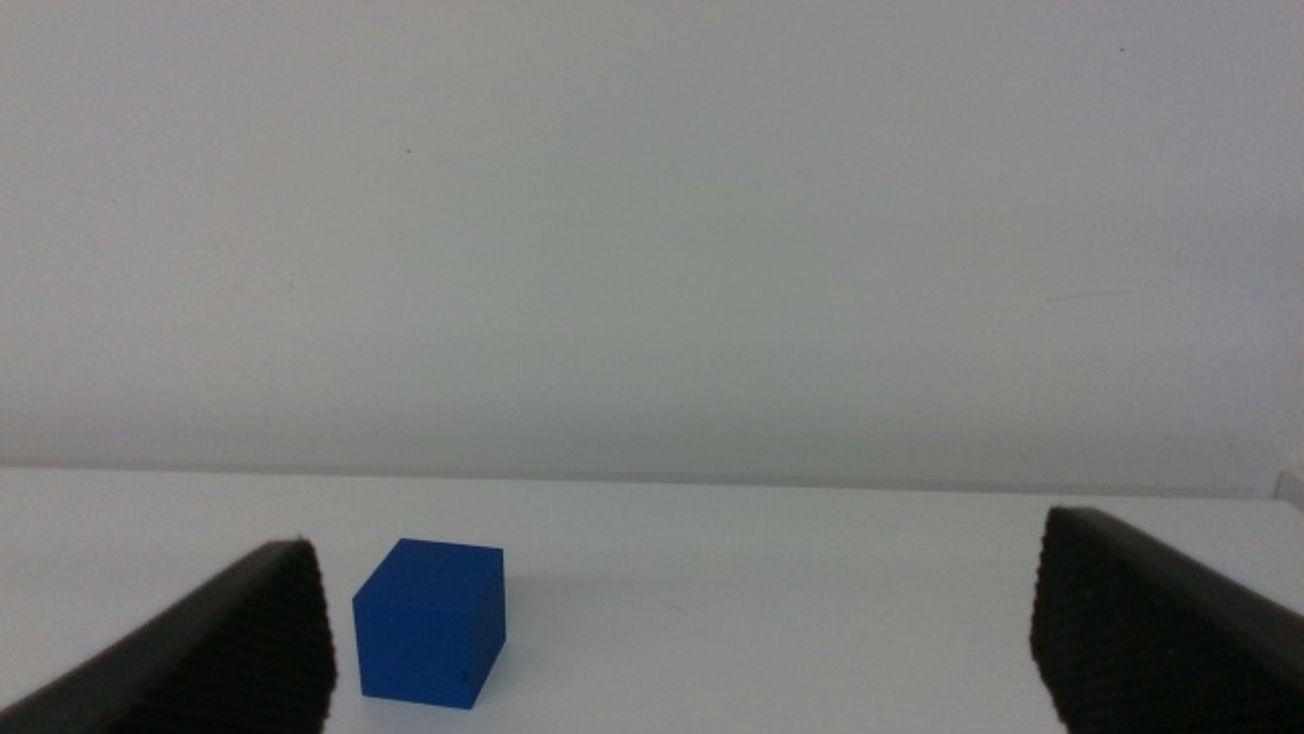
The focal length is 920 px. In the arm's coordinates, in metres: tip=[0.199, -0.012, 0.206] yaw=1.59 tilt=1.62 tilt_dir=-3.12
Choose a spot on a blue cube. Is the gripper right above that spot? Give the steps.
Blue cube: pixel (432, 598)
Where the gripper would land: below the picture
Error right in the picture ≈ -0.094 m
Error up in the picture ≈ 0.251 m
Picture right, in the arm's axes = (cos(yaw), sin(yaw)) = (cos(1.59), sin(1.59)) = (-0.019, 1.000)
Picture up, in the arm's axes = (-sin(yaw), cos(yaw)) = (-1.000, -0.019)
Move = error right · picture right + error up · picture up = -0.094 · (-0.019, 1.000) + 0.251 · (-1.000, -0.019) = (-0.249, -0.099) m
Goal = tip + move = (0.199, -0.012) + (-0.249, -0.099) = (-0.050, -0.111) m
Distance to move = √((-0.249)² + (-0.099)²) = 0.268 m
Lined up (within 0.02 m)? 0.268 ≥ 0.02, so no
